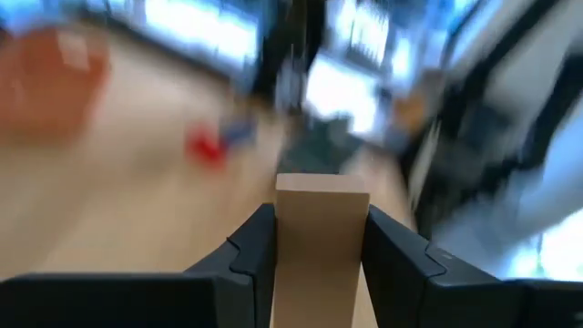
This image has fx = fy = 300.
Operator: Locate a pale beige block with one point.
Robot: column 318, row 227
